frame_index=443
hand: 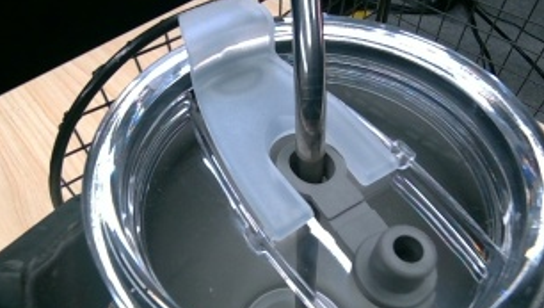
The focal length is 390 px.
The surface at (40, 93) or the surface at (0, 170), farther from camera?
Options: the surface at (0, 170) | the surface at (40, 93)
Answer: the surface at (40, 93)
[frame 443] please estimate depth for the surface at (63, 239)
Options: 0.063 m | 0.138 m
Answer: 0.063 m
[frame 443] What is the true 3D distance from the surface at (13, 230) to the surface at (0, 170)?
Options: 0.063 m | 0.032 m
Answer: 0.063 m
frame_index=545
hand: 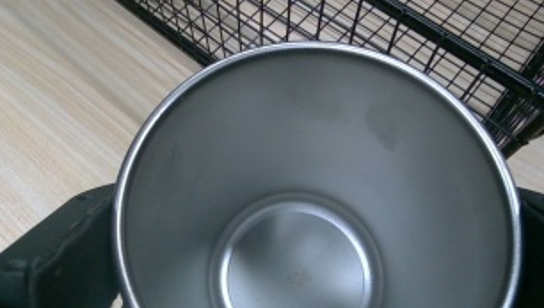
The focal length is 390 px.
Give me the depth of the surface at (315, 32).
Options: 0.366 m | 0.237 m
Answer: 0.237 m
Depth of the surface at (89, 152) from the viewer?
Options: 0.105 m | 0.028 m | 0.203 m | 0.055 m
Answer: 0.203 m
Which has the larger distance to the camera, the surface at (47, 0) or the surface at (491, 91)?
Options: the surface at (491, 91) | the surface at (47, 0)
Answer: the surface at (47, 0)
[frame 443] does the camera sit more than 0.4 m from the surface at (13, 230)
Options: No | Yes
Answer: No
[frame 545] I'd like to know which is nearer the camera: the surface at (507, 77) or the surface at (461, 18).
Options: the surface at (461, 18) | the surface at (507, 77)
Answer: the surface at (507, 77)
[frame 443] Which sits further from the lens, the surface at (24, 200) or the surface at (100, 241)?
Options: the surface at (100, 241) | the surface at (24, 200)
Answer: the surface at (24, 200)
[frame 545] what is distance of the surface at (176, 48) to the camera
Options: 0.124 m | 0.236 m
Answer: 0.236 m
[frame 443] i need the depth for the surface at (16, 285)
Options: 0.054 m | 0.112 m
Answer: 0.054 m
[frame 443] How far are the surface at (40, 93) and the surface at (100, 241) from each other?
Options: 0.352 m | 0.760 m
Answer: 0.352 m
